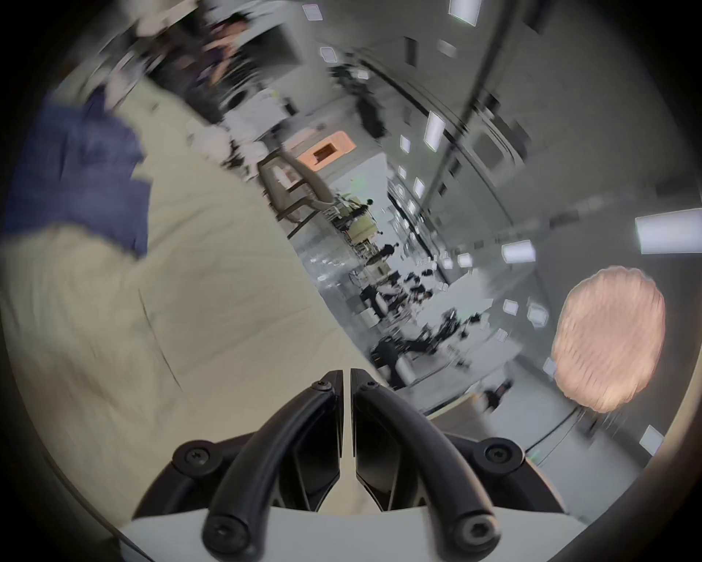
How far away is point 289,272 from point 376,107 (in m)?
6.996

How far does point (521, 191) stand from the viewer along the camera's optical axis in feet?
12.503

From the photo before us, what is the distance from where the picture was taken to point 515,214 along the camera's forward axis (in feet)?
14.889

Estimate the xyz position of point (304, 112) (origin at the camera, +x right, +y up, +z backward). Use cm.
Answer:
(-171.4, 615.8, -582.5)

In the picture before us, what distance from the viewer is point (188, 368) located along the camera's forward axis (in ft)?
0.806

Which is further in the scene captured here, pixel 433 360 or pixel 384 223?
pixel 384 223

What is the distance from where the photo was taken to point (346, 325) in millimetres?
2650

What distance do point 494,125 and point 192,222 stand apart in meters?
3.558

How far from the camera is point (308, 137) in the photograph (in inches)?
251.01

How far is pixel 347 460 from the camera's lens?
40.0 centimetres

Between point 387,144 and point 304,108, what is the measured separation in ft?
11.094

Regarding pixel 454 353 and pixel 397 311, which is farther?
pixel 397 311

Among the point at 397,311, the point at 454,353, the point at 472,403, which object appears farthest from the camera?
the point at 397,311

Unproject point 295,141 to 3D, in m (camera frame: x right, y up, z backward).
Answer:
(-2.046, 5.117, -6.295)

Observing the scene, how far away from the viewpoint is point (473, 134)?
8.077 ft

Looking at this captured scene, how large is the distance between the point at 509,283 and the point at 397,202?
4.802 meters

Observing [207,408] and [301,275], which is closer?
[207,408]

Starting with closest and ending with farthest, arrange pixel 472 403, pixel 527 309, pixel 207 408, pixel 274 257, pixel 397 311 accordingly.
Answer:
pixel 207 408
pixel 274 257
pixel 472 403
pixel 397 311
pixel 527 309

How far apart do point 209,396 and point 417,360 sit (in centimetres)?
432.7

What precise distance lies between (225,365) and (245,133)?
3.653 ft

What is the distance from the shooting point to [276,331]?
0.525m

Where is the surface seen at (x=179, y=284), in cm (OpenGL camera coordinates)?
(-33.1, -0.5, -31.1)

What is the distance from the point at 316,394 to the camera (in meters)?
0.076
